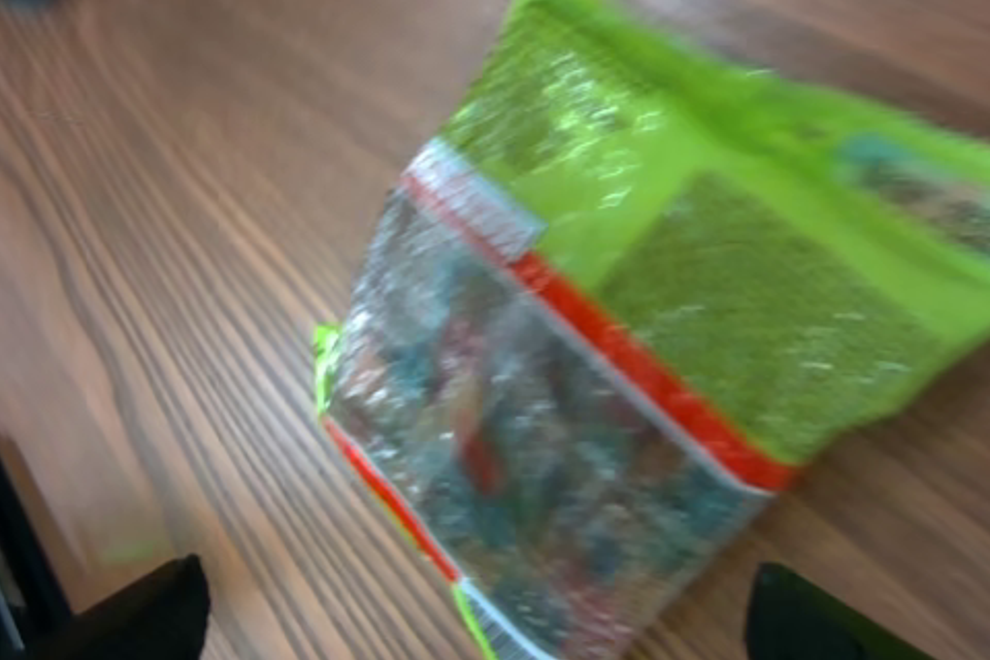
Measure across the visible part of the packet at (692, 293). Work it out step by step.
True size ≈ 12.2 cm
Edge pixels: (491, 56), (822, 446)
Size in pixels = √((822 - 491)² + (446 - 56)²) = 512 px
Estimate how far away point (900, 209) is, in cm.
13.2
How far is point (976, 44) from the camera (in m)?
0.142
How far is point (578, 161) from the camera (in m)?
0.157
